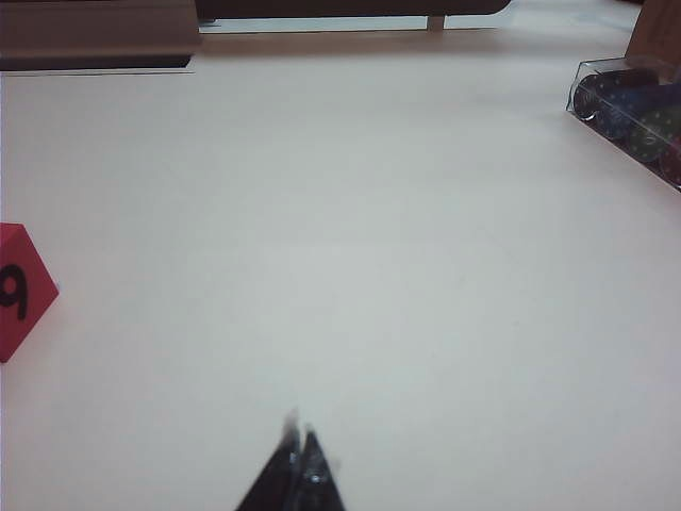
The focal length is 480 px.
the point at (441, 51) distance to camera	0.628 m
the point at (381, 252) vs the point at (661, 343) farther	the point at (381, 252)
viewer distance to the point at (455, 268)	0.303 m
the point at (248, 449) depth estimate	0.212 m
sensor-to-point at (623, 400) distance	0.232 m
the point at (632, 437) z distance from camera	0.218 m
